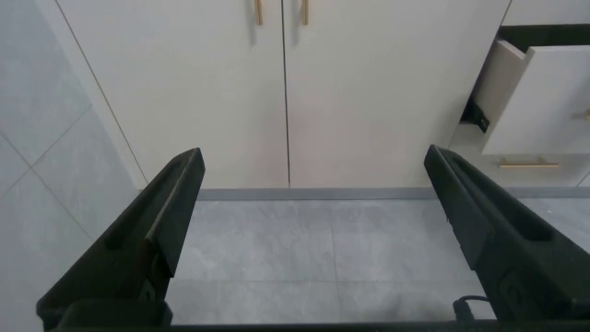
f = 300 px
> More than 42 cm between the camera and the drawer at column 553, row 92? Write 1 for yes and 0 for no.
1
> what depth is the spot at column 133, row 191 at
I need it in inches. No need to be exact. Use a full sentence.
From where the picture was taken, the spot at column 133, row 191 is about 35 in away.
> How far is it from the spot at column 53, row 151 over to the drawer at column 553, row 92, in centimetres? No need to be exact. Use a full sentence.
The real-world distance between the spot at column 53, row 151 and the drawer at column 553, row 92 is approximately 97 cm.
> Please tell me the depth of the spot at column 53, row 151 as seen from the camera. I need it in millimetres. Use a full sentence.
The estimated depth of the spot at column 53, row 151 from the camera is 587 mm.
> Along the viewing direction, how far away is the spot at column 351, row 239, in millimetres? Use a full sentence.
From the lens, the spot at column 351, row 239 is about 893 mm away.
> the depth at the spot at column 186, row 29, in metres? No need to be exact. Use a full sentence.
From where the picture was taken, the spot at column 186, row 29 is about 0.57 m away.
